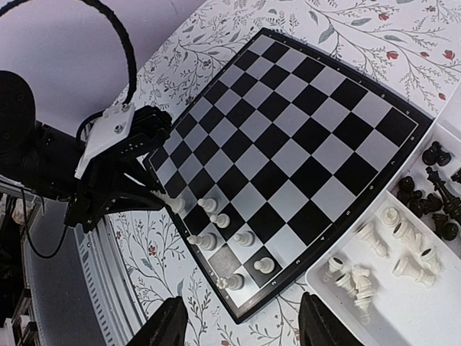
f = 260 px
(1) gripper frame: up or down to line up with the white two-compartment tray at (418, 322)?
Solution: Down.
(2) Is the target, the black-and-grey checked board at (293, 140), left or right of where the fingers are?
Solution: Right.
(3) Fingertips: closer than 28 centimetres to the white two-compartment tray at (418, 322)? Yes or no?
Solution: Yes.
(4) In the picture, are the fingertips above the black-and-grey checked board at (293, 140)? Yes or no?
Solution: No.
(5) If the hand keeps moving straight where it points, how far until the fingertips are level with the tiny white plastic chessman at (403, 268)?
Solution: 6.6 centimetres.
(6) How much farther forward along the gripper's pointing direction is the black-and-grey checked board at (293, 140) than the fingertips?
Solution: 19.8 centimetres.
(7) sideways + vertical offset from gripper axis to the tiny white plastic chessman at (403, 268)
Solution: 13.8 centimetres to the right and 6.0 centimetres down.
